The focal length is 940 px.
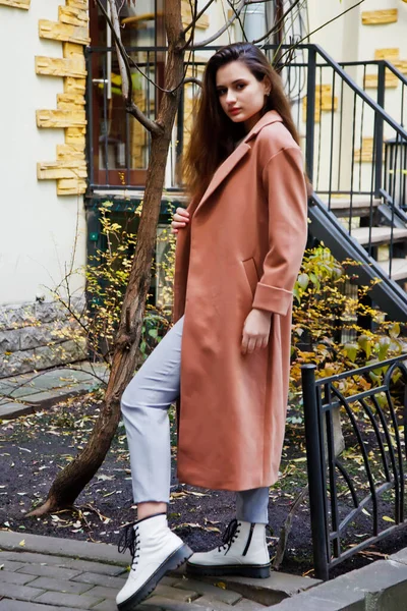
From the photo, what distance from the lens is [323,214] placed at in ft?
23.2

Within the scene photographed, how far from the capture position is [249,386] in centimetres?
319

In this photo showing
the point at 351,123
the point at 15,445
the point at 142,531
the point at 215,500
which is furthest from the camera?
the point at 351,123

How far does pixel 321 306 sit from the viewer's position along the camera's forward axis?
5859mm

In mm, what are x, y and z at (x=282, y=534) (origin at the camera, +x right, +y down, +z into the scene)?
(294, 852, 3514)

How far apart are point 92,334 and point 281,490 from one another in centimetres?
193

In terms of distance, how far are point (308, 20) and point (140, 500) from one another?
7.76 metres

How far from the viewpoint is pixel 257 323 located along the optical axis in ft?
10.1

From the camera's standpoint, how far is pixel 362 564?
3670 millimetres

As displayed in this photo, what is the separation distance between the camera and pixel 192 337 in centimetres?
318

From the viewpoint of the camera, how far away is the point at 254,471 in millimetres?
3188

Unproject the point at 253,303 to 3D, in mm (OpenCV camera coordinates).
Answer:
(165, -5, 3084)

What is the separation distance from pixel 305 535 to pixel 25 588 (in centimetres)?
122

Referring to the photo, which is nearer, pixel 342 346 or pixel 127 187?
pixel 342 346

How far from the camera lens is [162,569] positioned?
308 cm

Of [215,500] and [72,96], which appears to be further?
[72,96]

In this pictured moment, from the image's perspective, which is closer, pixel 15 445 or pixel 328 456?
pixel 328 456

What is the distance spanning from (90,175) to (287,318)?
491 centimetres

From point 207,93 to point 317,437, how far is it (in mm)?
1271

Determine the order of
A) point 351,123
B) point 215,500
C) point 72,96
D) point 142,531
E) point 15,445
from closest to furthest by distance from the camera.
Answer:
1. point 142,531
2. point 215,500
3. point 15,445
4. point 72,96
5. point 351,123

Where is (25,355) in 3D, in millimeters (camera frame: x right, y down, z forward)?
(-1372, 389, 7281)

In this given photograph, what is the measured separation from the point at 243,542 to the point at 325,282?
12.3ft

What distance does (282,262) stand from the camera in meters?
3.06
